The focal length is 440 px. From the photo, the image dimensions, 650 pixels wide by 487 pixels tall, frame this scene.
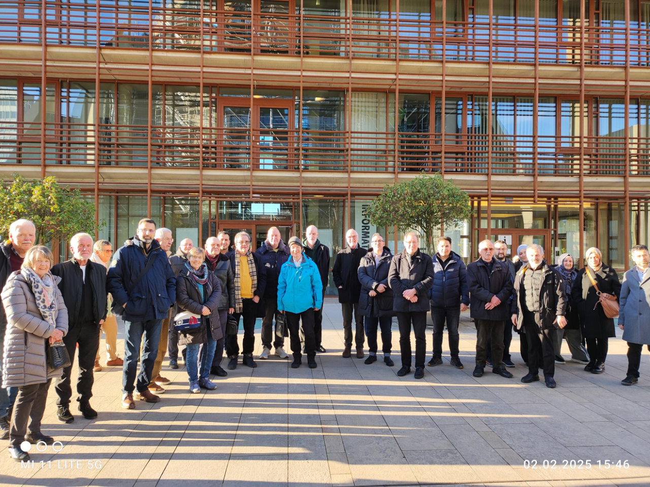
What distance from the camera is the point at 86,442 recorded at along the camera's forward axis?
3.87 metres

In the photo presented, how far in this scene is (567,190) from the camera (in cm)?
1451

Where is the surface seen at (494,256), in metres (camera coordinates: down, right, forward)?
(0.20, 2.53, 6.58)

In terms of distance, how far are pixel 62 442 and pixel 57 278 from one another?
1444 mm

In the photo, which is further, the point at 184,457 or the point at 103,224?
the point at 103,224

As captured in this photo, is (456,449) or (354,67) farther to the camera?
(354,67)

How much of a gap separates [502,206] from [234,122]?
937 centimetres

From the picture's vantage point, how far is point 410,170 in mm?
14914

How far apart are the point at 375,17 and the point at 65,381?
14.7 metres

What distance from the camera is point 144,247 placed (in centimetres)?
492

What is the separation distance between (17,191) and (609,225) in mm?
17214

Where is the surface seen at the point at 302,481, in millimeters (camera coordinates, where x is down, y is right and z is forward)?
(1756, -167, 3260)

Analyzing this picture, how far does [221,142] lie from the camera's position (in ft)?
47.3

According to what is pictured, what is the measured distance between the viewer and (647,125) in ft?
51.9

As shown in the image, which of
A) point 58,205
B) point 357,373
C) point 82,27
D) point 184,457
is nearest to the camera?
point 184,457

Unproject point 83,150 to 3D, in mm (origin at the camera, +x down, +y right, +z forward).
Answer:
(-3017, -7865, 14398)

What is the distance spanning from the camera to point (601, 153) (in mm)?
14086

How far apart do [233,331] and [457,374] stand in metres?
3.16

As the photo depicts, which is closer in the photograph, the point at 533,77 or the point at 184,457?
the point at 184,457

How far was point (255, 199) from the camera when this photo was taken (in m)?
14.2

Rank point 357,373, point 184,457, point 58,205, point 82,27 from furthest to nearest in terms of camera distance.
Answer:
point 82,27
point 58,205
point 357,373
point 184,457

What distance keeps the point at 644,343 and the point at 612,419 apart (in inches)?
69.1

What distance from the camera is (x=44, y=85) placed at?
40.6 feet
